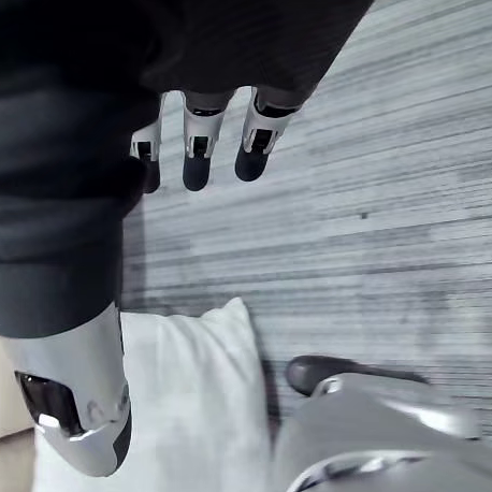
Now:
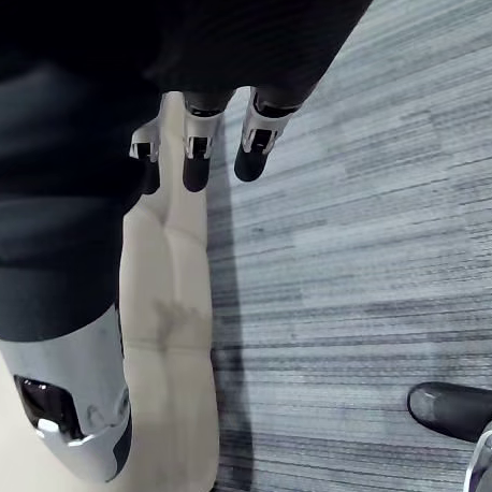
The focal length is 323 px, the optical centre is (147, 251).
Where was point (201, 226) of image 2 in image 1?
hidden
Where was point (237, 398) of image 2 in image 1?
hidden
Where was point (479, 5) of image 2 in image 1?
out of view
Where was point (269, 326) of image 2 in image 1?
[162, 268]
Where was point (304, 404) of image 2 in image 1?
hidden
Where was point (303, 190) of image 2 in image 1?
hidden
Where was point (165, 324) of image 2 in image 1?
hidden
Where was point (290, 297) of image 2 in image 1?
[180, 243]
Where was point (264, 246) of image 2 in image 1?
[164, 199]
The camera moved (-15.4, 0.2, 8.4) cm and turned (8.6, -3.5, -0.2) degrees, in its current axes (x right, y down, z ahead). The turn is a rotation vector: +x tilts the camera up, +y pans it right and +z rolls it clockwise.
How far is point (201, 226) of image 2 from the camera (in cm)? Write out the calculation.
Match in image 1: hidden, so can't triangulate
Depth by eye ≈ 72.6 cm
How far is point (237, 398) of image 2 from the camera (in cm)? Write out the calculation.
Match in image 1: hidden, so can't triangulate
Depth by eye ≈ 60.3 cm
